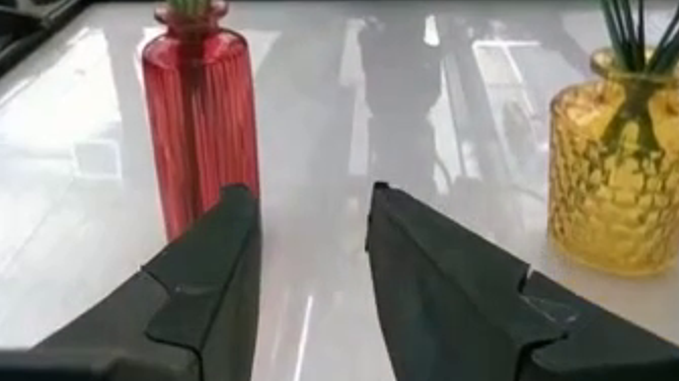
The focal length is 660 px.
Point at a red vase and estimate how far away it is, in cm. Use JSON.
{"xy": [199, 92], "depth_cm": 31.0}
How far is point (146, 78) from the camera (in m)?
0.316
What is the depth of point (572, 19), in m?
0.661
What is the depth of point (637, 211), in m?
0.315
